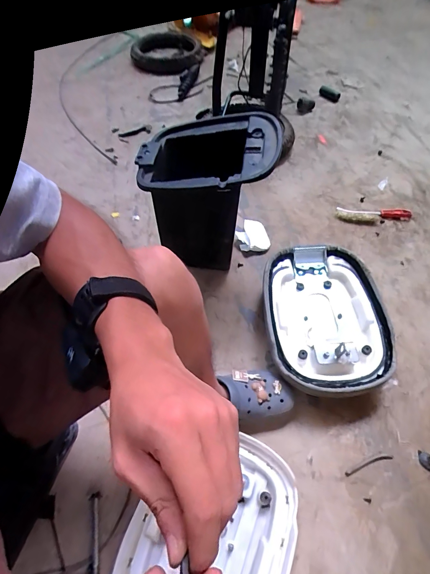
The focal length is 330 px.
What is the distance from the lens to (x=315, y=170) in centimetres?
106.4

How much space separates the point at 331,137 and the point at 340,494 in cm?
106.2

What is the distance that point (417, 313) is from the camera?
850 mm

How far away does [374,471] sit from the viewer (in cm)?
64.9

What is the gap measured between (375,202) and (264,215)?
0.367 meters

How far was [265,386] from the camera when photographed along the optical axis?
69.0 centimetres

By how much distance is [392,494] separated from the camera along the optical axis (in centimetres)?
62.9

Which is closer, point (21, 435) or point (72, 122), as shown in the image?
point (21, 435)

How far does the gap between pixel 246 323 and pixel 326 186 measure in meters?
0.526

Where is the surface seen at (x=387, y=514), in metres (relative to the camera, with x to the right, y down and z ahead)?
(0.321, 0.423, 0.612)

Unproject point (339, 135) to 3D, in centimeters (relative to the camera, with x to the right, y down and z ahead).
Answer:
(43.3, -52.6, 114.6)

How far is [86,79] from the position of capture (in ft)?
4.572

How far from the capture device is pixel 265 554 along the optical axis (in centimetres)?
56.0

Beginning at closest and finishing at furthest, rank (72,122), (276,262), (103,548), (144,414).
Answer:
(144,414) < (103,548) < (276,262) < (72,122)

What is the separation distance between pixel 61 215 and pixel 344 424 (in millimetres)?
675

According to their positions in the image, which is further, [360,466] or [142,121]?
[142,121]

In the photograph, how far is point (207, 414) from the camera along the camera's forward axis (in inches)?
7.53

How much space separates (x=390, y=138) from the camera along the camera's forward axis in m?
1.164

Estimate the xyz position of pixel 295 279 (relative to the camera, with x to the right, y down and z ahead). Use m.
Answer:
(0.198, -0.019, 0.812)

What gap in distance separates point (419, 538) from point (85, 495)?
62.1cm

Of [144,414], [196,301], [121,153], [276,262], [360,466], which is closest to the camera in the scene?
[144,414]

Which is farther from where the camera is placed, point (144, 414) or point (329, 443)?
point (329, 443)

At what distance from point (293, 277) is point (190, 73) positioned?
3.312ft
